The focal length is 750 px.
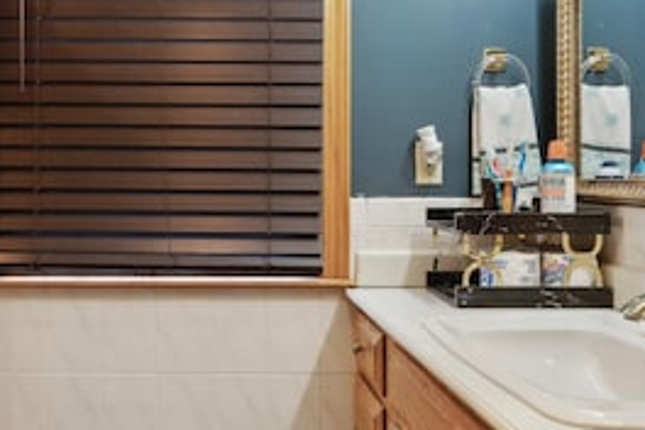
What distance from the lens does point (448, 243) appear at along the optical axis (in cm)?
226

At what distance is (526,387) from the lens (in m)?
1.15

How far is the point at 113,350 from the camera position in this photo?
2.17 metres

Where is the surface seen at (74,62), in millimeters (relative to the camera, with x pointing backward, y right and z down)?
(-2121, -735, -452)

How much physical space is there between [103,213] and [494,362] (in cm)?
129

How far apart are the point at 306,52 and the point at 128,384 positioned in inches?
43.8

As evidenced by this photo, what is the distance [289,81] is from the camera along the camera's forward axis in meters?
2.23

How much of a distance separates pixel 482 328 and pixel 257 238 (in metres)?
0.81

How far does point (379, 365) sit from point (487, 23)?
1.10 meters

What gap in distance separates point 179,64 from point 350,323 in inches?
35.8

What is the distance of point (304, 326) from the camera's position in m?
2.24

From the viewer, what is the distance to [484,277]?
6.49 feet

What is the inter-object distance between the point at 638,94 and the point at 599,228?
336mm

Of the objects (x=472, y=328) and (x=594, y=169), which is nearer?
(x=472, y=328)

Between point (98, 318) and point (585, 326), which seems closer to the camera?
point (585, 326)

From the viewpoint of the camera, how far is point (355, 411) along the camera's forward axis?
2221 mm

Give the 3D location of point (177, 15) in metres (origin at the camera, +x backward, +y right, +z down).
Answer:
(-2.16, -0.43, -0.59)

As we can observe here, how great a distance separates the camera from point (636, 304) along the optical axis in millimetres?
1559

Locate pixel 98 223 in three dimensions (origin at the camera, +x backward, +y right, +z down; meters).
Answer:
(-2.17, -0.67, 0.02)

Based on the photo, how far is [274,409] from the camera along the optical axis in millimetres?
2244
